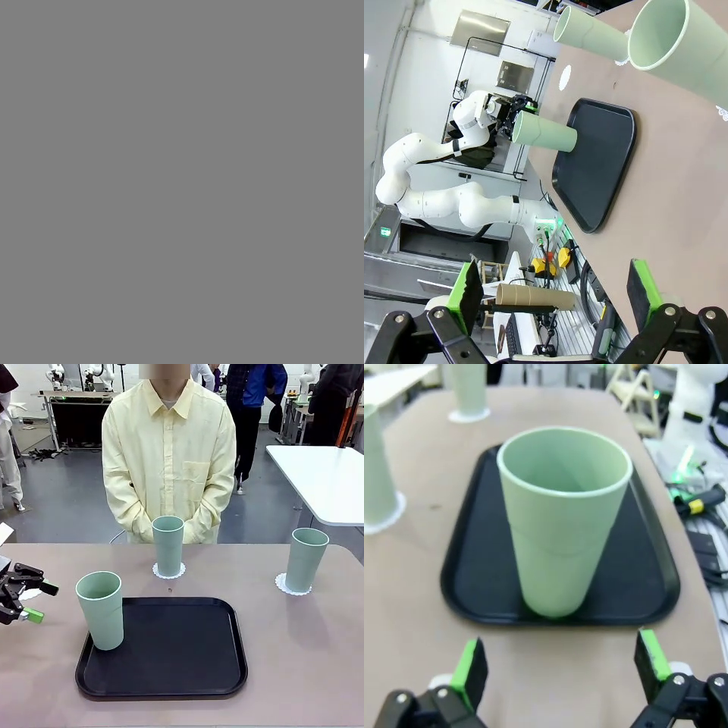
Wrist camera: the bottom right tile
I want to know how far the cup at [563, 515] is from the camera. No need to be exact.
The cup at [563, 515] appears at a camera distance of 152 mm.
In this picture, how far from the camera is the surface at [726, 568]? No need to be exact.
The surface at [726, 568] lies at roughly 507 mm from the camera.
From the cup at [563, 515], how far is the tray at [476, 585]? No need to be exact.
Straight-line distance, the cup at [563, 515] to the tray at [476, 585]: 171 mm.
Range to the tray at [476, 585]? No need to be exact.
The camera depth at the tray at [476, 585] is 289 mm.
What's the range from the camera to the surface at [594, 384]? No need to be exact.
The camera sees the surface at [594, 384] at a depth of 1766 mm.
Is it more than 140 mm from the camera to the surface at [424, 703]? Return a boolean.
False
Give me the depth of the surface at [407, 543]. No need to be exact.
The range from the camera to the surface at [407, 543] is 324 mm.
